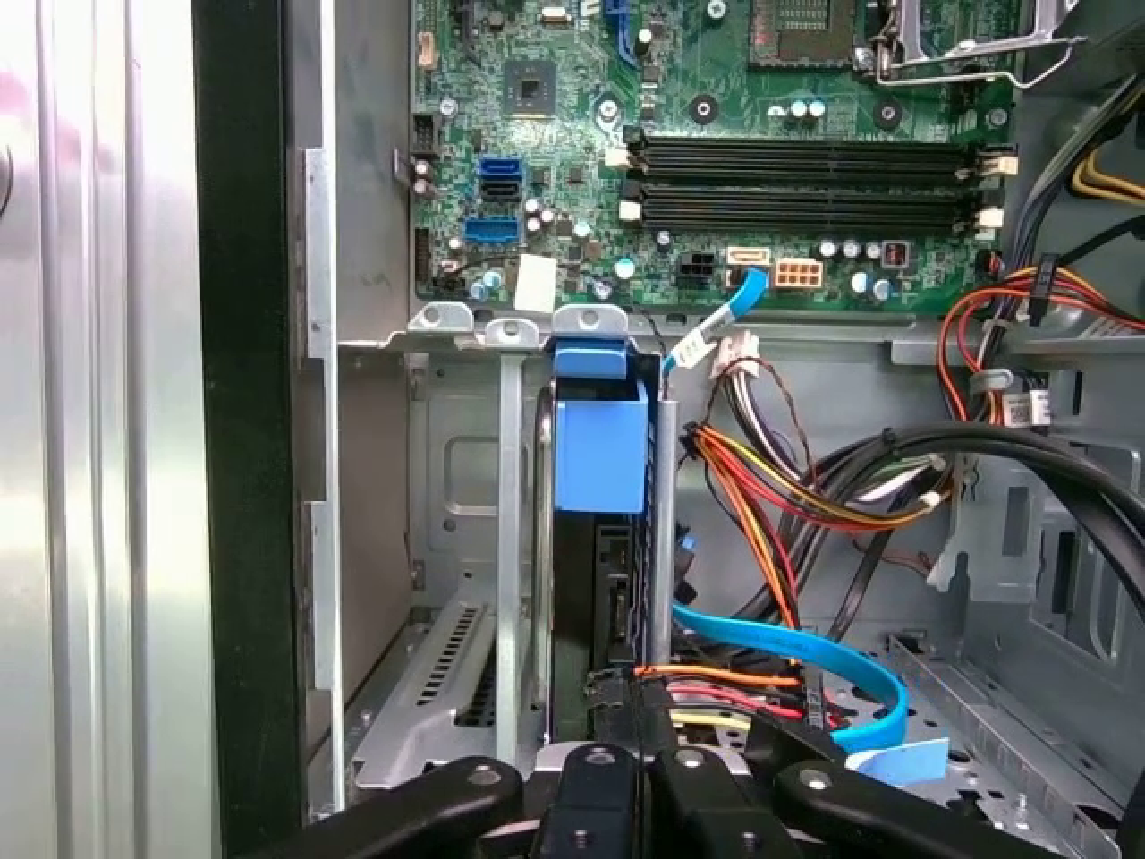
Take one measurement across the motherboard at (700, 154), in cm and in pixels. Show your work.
Physical size ≈ 23.8 cm
Edges: (408, 153), (1011, 157)
Size in pixels = √((1011 − 408)² + (157 − 153)²) = 603 px
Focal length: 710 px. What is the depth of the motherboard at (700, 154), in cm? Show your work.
Distance = focal length × physical size / size in pixels = 710 × 23.8 / 603 = 28.0 cm
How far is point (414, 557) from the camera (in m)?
0.328
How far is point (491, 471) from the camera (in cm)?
32.5
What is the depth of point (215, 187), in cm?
14.5
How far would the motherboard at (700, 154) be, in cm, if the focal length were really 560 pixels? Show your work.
Distance = focal length × physical size / size in pixels = 560 × 23.8 / 603 = 22.1 cm
